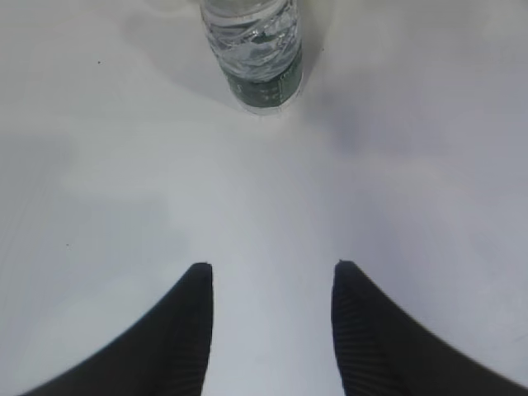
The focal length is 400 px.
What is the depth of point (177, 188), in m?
0.342
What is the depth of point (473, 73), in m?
0.329
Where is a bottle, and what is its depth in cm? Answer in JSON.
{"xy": [253, 35], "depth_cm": 22.1}
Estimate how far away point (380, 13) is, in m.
0.347
